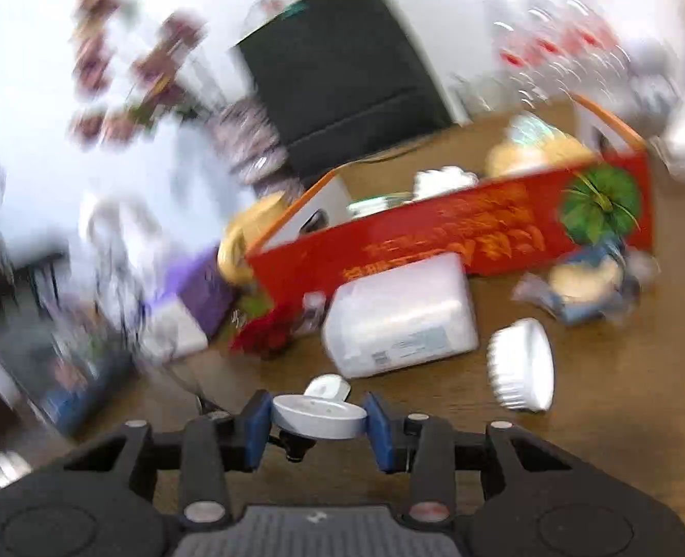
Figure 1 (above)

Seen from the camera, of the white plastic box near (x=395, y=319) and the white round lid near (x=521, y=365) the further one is the white plastic box.
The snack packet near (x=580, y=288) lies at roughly 16.3cm from the camera.
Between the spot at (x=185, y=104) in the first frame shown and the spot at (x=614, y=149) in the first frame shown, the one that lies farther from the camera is the spot at (x=185, y=104) in the first frame shown.
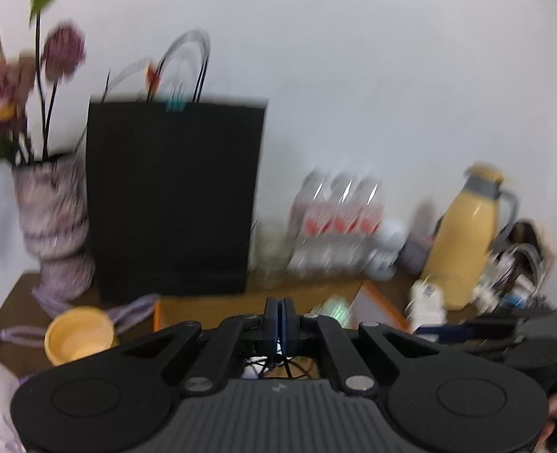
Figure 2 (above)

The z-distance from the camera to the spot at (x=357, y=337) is 9.1cm.
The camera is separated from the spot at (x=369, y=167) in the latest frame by 55.6cm.
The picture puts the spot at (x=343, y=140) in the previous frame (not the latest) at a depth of 54.7cm.
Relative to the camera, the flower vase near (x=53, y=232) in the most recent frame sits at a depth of 31.2cm.
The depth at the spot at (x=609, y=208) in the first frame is 18.9cm.
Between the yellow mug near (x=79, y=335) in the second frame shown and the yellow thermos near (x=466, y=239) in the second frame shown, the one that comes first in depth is the yellow mug.
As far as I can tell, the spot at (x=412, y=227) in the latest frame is 67.1cm from the camera.
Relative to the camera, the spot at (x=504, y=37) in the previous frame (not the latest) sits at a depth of 41.6cm.
